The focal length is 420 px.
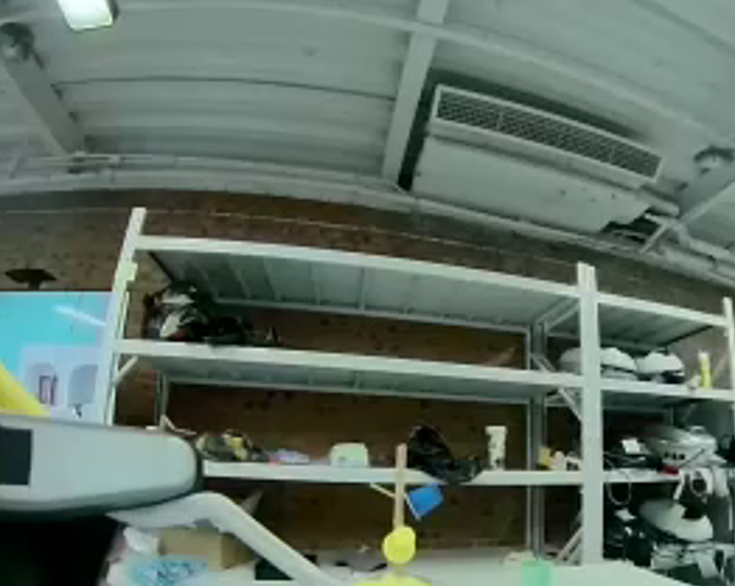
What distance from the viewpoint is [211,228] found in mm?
2588

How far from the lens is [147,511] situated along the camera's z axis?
15.3 centimetres

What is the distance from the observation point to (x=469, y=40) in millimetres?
1688

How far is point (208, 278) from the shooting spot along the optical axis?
214.1cm

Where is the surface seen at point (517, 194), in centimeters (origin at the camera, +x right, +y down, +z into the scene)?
(84.9, -60.1, 240.9)

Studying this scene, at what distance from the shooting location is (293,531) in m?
1.984

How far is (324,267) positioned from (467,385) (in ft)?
2.842

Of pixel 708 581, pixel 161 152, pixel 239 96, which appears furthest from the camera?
pixel 161 152

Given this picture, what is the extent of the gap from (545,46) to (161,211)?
2274 millimetres

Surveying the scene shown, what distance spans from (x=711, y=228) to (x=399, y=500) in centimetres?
332.0

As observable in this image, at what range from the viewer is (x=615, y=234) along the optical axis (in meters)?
2.632

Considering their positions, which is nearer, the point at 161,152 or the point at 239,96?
the point at 239,96

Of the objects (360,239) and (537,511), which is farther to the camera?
(360,239)

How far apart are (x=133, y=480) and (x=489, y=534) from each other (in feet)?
7.693

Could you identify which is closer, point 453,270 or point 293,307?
point 453,270

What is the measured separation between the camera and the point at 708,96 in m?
1.779

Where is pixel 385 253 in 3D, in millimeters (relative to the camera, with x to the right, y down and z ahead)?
(104, -234, 2579)

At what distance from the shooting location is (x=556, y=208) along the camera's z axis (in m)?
2.461

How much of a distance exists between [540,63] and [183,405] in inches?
92.81

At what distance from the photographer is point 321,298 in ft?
7.608

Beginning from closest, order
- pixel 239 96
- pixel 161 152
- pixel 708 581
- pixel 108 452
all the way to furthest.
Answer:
pixel 108 452
pixel 708 581
pixel 239 96
pixel 161 152

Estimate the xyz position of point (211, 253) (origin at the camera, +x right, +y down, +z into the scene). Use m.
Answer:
(-0.639, -0.171, 1.797)

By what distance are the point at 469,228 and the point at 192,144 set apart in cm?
187.9
